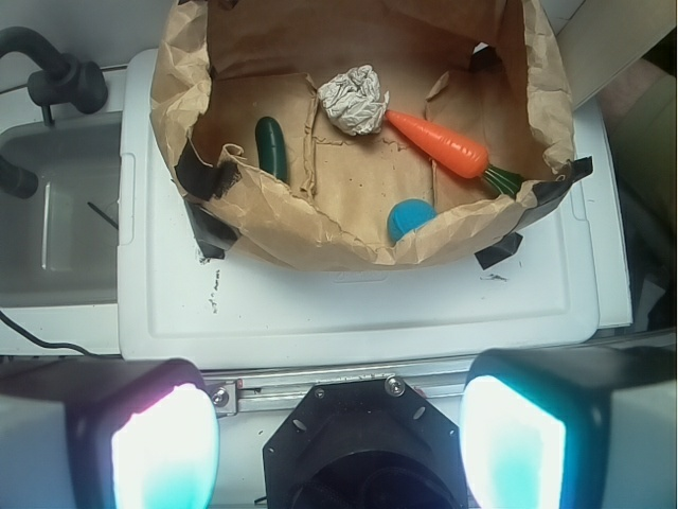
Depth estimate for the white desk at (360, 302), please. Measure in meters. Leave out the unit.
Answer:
0.290
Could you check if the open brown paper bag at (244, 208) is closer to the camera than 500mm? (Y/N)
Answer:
Y.
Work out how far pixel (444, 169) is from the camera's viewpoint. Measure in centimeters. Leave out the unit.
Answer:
28.4
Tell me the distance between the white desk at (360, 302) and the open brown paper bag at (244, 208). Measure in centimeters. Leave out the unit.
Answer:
14.1
